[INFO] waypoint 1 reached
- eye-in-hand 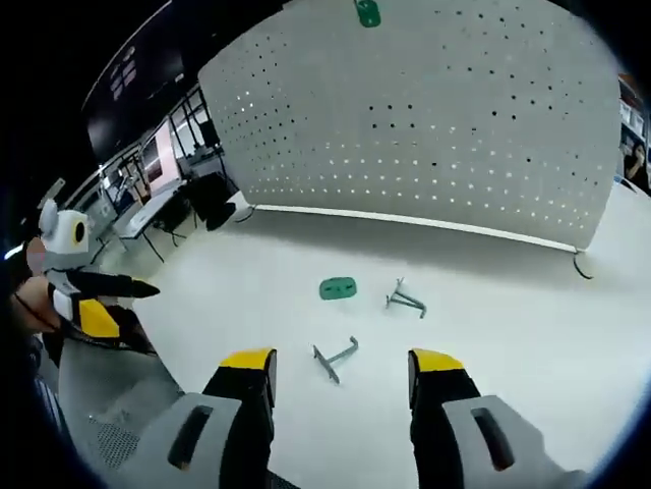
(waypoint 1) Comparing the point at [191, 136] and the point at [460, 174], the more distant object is the point at [191, 136].
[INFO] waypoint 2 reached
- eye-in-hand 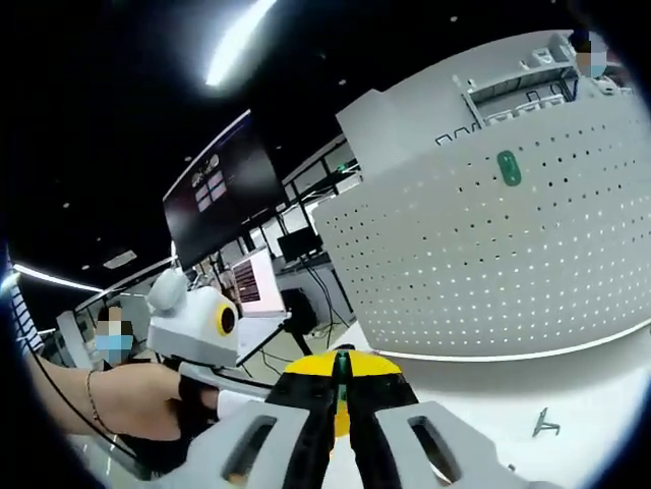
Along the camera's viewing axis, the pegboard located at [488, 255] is 248 millimeters out.
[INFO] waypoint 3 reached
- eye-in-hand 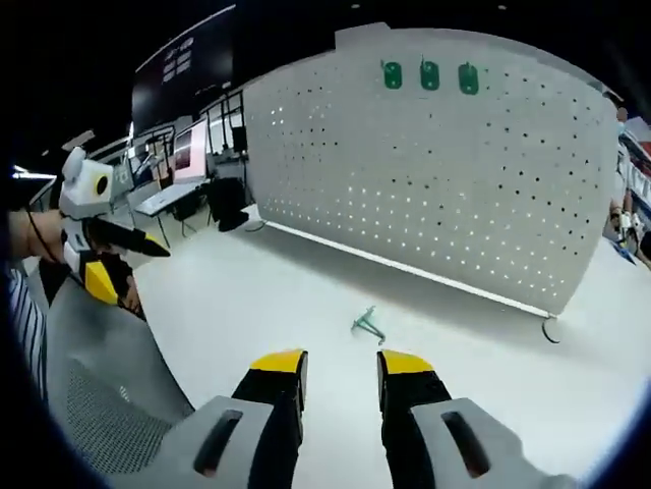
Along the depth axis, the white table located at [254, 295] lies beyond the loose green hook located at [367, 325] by 53 millimeters.
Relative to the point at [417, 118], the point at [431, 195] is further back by 43 millimeters.
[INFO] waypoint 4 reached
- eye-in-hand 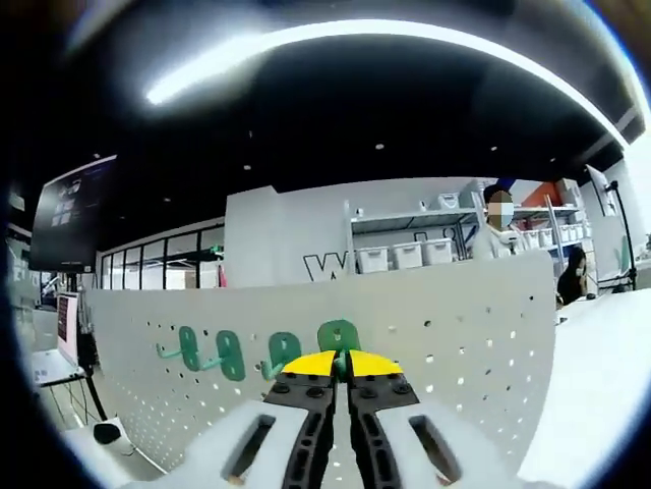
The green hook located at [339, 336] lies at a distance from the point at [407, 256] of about 2087 millimeters.
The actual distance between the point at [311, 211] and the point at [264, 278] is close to 1069 millimeters.
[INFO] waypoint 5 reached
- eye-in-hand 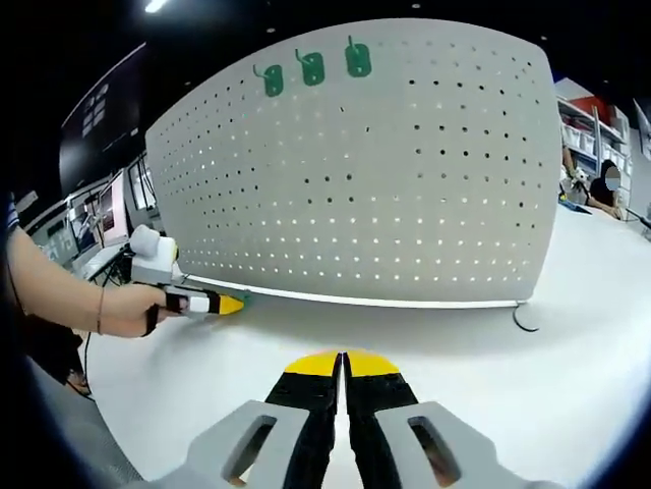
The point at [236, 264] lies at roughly 347 millimeters from the camera.
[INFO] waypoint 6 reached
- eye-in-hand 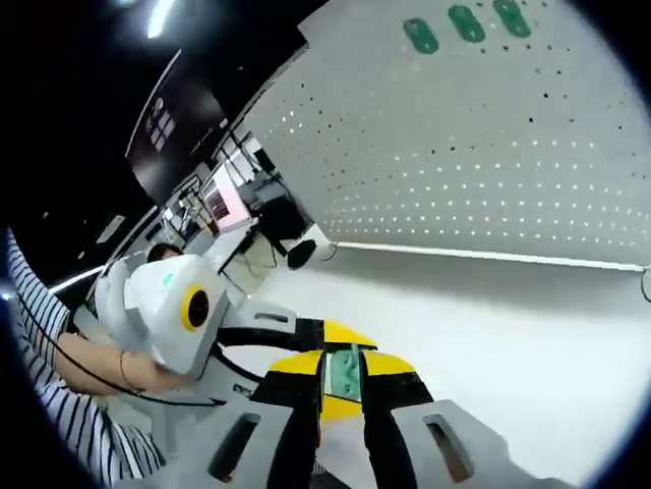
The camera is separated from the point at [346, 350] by 157 millimeters.
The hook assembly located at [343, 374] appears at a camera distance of 145 millimeters.
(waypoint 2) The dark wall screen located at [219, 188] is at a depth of 604 millimeters.
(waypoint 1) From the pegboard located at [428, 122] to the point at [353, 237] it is 198 millimeters.
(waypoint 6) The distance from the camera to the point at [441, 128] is 192 millimeters.
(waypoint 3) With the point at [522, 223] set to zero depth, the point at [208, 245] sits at 266 millimeters.
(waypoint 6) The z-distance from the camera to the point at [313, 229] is 674 millimeters.
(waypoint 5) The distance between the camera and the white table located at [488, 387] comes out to 147 millimeters.
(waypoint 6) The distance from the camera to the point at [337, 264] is 475 millimeters.
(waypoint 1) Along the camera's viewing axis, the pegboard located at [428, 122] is 209 millimeters out.
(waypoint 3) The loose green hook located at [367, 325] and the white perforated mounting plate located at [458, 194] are 216 millimeters apart.
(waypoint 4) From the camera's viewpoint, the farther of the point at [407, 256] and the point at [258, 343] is the point at [407, 256].
